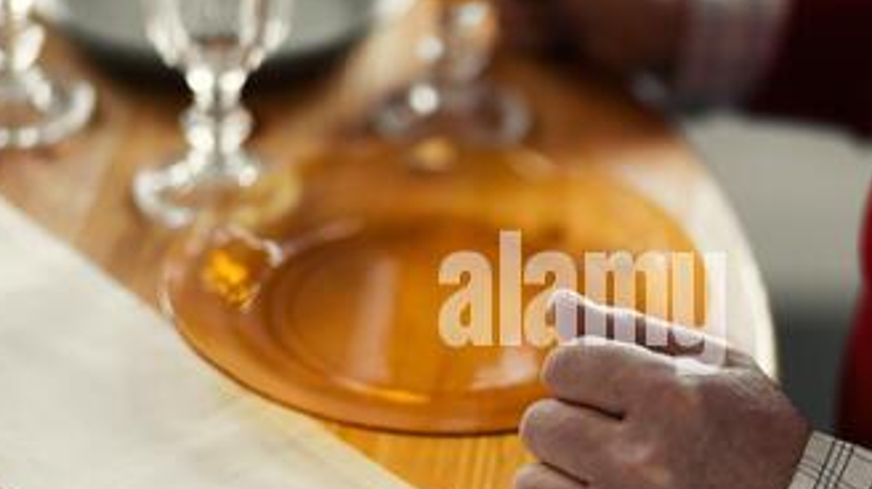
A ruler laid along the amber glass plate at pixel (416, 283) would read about 24.0 cm.
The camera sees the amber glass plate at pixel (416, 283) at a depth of 104.9 cm.
